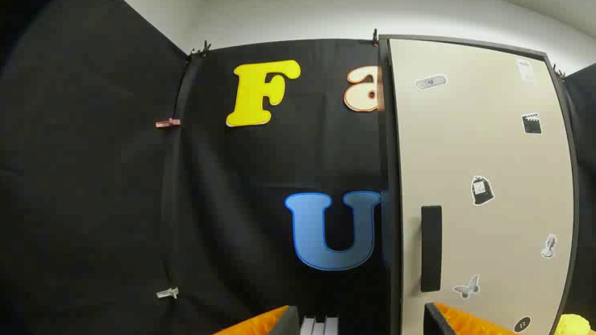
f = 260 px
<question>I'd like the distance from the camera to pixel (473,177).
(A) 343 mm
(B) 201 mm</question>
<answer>A</answer>
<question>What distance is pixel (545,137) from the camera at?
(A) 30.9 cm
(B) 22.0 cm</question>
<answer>A</answer>
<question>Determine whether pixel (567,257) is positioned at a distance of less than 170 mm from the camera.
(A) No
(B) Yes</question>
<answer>A</answer>
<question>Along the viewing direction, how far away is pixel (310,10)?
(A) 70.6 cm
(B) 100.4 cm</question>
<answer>B</answer>
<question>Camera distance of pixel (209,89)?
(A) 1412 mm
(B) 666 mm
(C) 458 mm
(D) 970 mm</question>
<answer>D</answer>
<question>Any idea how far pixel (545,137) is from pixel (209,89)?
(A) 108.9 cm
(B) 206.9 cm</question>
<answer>A</answer>
